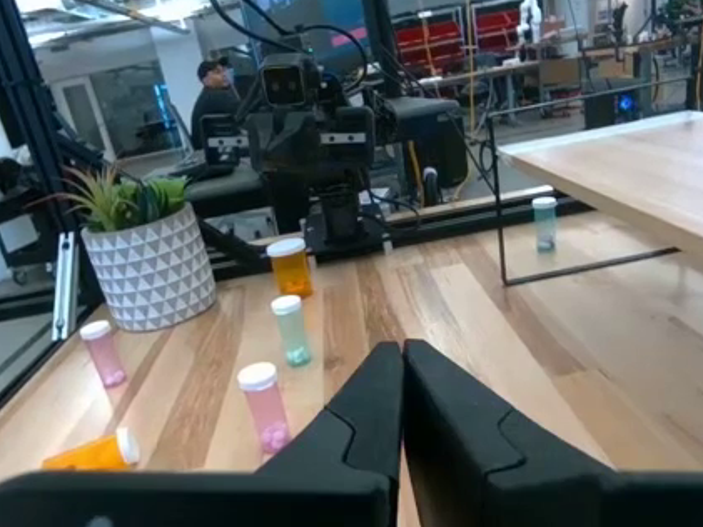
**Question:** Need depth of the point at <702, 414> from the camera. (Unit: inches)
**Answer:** About 12.7 inches.

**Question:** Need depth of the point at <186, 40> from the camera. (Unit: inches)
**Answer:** About 124.9 inches.

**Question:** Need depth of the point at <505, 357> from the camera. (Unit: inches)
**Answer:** About 16.1 inches.

